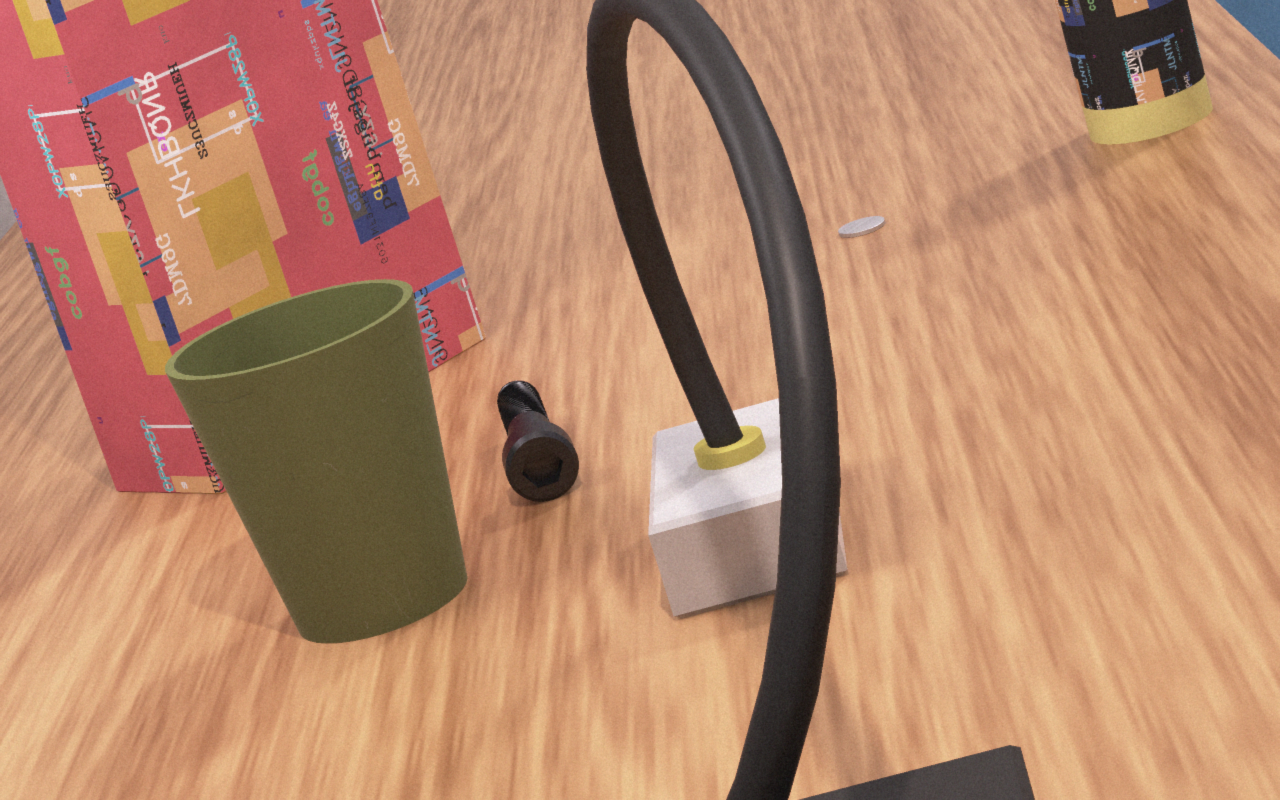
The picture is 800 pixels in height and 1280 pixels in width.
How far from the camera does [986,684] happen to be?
2.460ft

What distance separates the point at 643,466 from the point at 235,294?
204mm

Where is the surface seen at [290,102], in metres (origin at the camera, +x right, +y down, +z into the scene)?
(-0.134, -0.114, 1.132)

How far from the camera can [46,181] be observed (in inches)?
43.14

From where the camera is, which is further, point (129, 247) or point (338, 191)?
point (338, 191)

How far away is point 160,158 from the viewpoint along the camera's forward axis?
3.567 feet

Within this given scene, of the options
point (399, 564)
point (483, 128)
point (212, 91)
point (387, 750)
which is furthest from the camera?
point (483, 128)

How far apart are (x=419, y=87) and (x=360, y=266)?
66.6 centimetres

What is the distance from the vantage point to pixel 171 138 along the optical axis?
42.95 inches

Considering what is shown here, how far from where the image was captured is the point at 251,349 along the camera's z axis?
3.105 ft

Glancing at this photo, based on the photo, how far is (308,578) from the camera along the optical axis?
0.908 meters

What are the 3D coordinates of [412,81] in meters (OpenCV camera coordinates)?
(-0.142, -0.198, 1.836)

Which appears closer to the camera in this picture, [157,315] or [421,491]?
[421,491]

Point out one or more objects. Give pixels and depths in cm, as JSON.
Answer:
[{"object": "cup", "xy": [331, 454], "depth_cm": 88.8}]

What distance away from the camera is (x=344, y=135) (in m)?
1.152

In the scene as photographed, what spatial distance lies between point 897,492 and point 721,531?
8.0 cm

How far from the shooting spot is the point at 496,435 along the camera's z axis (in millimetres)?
1077

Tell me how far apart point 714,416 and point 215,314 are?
11.68 inches
